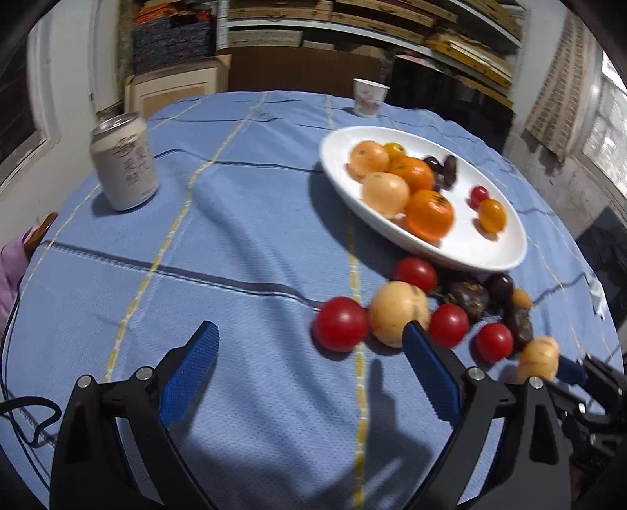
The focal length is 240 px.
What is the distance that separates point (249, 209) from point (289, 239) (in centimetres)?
4.8

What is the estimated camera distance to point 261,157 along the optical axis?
0.893ft

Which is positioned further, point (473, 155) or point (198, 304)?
point (473, 155)

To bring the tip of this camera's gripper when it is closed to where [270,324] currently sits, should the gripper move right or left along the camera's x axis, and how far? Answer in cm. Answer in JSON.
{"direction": "left", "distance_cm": 2.4}

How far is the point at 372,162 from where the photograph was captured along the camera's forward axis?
0.739 feet

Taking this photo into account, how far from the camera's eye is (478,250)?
20.1cm

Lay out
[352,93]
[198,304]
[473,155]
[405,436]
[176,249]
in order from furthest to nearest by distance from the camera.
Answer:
[352,93] > [473,155] > [176,249] > [198,304] > [405,436]

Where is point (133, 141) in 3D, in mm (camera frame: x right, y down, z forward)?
(-158, -105, 154)

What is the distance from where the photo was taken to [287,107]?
0.43 metres

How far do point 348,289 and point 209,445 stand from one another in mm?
133

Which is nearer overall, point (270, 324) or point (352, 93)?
point (270, 324)

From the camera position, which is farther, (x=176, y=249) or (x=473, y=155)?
(x=473, y=155)

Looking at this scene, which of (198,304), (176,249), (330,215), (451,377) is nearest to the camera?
(451,377)

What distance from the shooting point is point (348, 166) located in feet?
0.82

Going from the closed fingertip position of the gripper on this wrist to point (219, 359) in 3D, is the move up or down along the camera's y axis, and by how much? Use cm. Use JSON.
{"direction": "down", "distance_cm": 2.3}

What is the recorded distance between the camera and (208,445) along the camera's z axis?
87 millimetres

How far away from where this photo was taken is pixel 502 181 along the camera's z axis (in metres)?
0.36

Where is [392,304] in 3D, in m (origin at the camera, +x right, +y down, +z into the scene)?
(0.046, 0.025, 0.128)

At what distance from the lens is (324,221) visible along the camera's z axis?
209 mm

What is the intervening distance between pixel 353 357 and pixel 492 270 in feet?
0.41

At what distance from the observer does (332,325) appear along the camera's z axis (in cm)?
12.1

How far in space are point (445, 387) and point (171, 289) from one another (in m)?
0.17

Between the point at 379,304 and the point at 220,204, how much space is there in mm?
154

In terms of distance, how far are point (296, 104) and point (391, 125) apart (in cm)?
21.3

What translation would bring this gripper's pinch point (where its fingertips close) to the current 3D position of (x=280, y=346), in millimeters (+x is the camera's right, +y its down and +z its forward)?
(-17, 16, 3)

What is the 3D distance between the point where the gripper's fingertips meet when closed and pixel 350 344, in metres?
0.03

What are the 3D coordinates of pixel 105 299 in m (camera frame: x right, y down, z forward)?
(-0.152, 0.030, 0.129)
